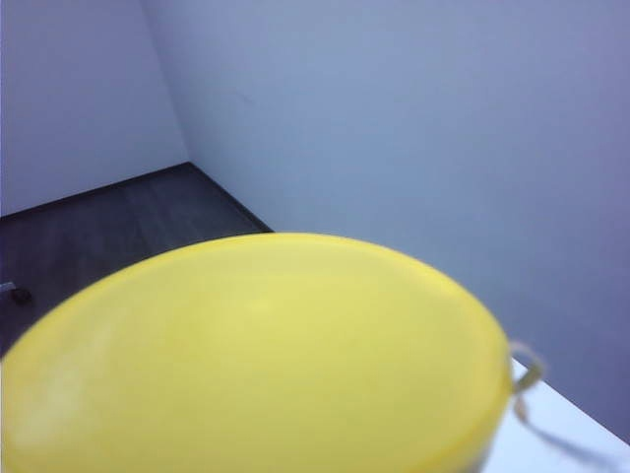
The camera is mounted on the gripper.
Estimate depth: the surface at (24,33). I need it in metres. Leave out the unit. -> 2.1
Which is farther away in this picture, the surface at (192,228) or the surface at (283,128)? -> surface at (192,228)
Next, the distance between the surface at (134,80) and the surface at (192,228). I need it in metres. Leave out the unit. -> 1.0
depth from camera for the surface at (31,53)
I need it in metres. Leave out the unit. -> 2.1
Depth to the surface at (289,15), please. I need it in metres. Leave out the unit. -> 1.1
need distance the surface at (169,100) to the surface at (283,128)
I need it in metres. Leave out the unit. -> 1.4
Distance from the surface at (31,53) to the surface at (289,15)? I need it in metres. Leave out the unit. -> 1.7
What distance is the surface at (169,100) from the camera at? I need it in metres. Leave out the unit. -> 2.5
